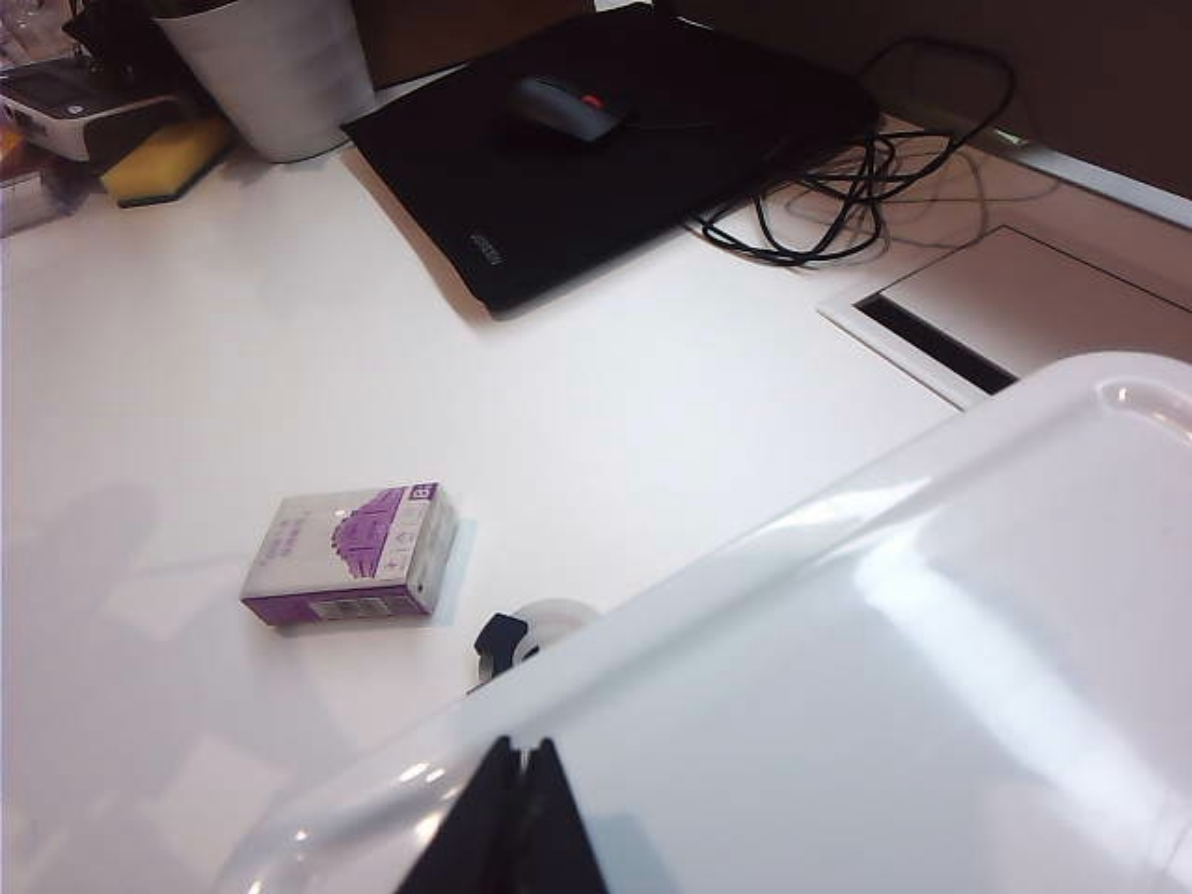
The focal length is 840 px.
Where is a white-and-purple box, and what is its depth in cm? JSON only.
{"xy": [362, 554], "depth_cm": 34.6}
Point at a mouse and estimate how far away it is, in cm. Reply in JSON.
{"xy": [544, 101], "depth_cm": 58.5}
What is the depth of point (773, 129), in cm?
53.2
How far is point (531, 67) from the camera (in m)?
0.701
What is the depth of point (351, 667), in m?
0.342
